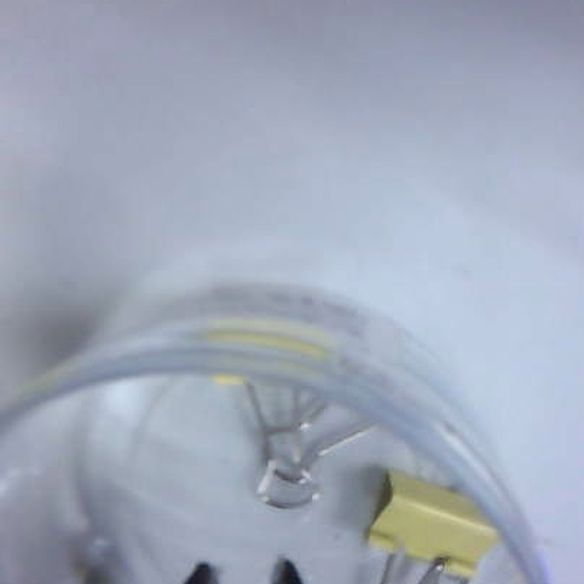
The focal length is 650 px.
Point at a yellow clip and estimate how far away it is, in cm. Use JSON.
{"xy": [434, 522], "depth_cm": 14.7}
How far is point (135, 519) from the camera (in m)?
0.157
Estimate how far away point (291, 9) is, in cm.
13.7
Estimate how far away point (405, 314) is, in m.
0.144
